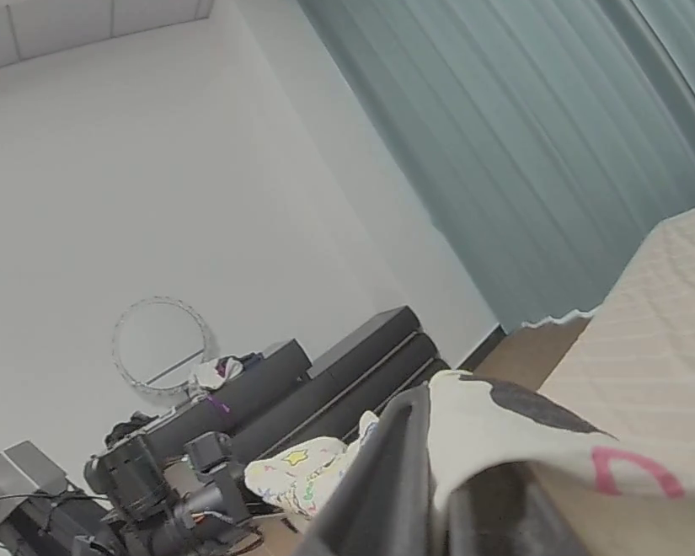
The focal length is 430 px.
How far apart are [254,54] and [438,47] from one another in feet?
3.939

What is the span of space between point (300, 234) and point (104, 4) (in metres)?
1.850

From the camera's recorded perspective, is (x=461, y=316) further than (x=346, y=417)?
Yes

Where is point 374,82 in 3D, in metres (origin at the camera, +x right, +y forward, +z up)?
(0.140, 2.424, 1.152)

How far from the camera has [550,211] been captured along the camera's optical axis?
1.964 meters

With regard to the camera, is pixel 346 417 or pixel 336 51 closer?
pixel 346 417

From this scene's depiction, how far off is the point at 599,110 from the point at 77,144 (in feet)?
8.955

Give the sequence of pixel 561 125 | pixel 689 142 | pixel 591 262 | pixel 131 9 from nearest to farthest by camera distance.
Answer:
pixel 689 142, pixel 561 125, pixel 591 262, pixel 131 9

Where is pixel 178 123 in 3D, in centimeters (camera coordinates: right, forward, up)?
(-106.8, 251.9, 89.4)

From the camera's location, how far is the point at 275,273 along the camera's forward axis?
255.7cm

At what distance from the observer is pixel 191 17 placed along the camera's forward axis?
2660 mm

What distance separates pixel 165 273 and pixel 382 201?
50.14 inches

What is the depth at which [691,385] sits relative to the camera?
65.0 centimetres

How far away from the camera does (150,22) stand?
2511mm

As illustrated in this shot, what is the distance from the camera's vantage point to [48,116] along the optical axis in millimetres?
2231

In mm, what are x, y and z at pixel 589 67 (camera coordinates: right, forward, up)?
(970, 1431, 814)

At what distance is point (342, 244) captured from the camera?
2.662 metres

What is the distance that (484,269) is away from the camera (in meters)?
2.518

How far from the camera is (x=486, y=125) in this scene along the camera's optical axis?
1984mm

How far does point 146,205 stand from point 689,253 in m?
2.521

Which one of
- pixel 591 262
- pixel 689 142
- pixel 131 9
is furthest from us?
pixel 131 9

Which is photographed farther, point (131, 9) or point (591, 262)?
point (131, 9)

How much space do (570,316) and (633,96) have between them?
4.119 ft
